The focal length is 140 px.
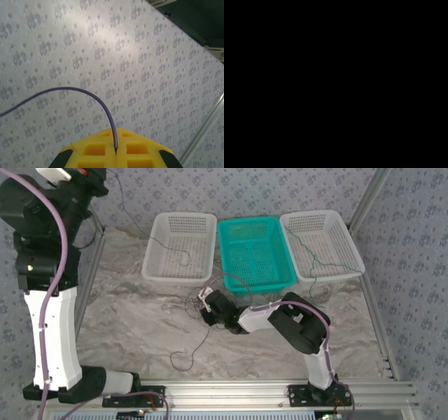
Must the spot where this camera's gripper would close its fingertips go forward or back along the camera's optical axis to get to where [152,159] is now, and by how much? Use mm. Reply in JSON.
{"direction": "back", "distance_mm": 36}

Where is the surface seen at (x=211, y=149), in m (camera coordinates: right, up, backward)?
(0.558, -0.373, -0.774)

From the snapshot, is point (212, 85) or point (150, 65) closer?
point (150, 65)

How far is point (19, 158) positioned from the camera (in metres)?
0.55

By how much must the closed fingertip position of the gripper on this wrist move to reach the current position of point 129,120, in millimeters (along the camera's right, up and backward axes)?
(74, -142, -571)

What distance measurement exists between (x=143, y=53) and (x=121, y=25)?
0.14m

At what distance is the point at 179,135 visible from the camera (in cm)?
81.7

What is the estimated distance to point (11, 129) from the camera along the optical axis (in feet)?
1.66

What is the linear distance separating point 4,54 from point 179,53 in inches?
26.75

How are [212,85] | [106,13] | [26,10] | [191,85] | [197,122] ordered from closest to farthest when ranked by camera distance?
[26,10], [106,13], [191,85], [212,85], [197,122]

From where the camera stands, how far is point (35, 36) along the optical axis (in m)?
0.44

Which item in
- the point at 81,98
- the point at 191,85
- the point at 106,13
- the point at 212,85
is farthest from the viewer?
the point at 212,85

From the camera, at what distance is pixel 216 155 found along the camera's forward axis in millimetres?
747

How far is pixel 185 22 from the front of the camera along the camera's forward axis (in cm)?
301.0

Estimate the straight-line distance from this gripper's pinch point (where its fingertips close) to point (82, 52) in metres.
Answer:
0.45

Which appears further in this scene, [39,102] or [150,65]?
[150,65]

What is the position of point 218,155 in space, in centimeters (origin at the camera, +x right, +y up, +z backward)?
(56.8, -39.0, -73.9)

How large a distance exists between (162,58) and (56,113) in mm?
503

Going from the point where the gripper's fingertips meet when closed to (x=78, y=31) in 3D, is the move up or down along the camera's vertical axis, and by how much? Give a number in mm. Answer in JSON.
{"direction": "up", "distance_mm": 218}

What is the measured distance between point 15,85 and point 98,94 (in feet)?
0.97

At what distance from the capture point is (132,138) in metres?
0.07

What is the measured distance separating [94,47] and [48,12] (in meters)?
0.18

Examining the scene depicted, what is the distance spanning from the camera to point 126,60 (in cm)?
56.1

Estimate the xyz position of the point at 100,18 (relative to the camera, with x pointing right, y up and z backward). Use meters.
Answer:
(-0.047, 0.230, -0.479)

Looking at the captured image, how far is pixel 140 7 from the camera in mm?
508

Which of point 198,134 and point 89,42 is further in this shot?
point 198,134

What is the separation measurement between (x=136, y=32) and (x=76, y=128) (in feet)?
1.53
